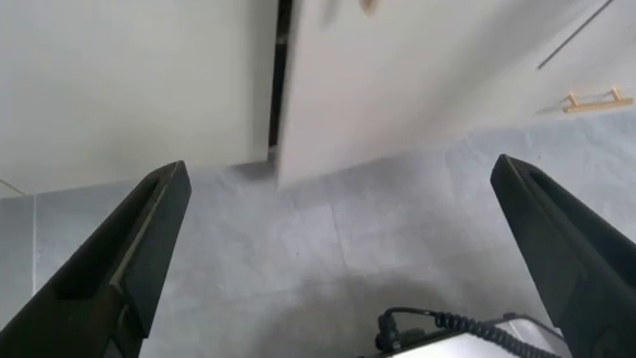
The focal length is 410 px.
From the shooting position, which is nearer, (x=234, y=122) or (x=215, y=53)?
(x=215, y=53)

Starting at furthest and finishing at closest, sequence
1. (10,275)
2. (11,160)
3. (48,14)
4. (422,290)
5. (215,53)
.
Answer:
(422,290), (10,275), (11,160), (215,53), (48,14)

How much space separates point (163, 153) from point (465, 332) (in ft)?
1.589

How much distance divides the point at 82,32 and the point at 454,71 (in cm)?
44.7

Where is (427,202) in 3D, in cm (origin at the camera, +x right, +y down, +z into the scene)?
(22.6, 4.7, 85.3)

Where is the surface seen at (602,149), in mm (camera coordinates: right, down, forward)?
(685, -71, 992)

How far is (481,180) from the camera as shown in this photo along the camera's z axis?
35.36 inches

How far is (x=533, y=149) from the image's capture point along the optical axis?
0.953 m

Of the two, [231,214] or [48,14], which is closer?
[48,14]

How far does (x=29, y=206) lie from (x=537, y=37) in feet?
2.732

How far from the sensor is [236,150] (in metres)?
0.656

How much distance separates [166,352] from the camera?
0.678 metres

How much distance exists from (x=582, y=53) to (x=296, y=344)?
656 millimetres

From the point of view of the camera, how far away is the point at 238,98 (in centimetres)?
51.6

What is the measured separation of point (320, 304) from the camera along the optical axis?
746mm

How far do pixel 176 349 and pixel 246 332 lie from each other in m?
0.118

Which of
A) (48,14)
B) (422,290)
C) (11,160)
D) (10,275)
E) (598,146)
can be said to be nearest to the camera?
(48,14)

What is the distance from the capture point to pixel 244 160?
0.703 m

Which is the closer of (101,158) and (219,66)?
(219,66)

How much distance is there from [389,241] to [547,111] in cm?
40.7

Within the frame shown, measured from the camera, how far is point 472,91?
0.650 m

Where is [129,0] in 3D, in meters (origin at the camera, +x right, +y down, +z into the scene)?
(-0.155, -0.146, 0.337)

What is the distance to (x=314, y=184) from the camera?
0.840 meters
